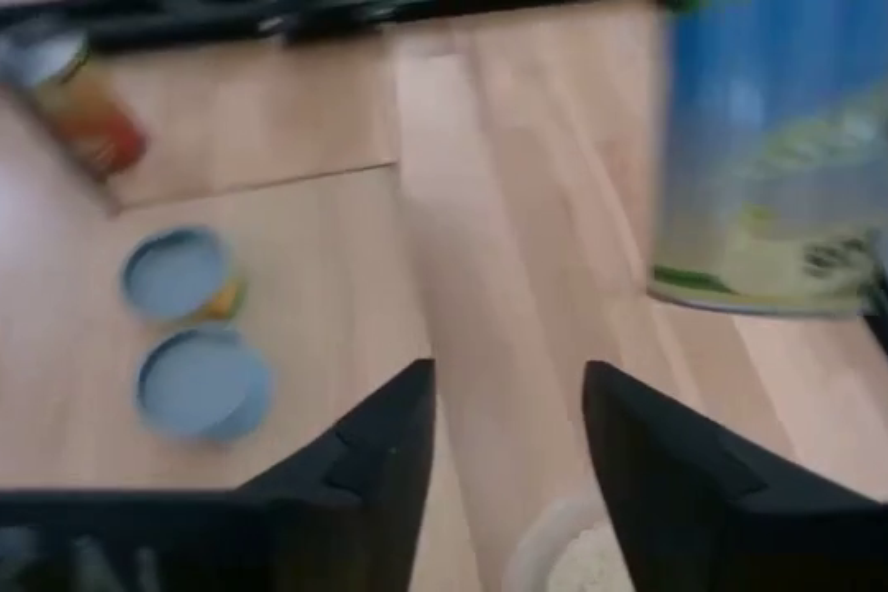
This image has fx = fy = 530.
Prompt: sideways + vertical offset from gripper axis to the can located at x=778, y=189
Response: 7.8 cm to the right / 3.1 cm up

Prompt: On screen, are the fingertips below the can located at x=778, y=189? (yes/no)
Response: Yes

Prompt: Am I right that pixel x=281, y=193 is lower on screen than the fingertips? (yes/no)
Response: No

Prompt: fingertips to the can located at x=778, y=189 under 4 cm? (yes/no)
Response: No

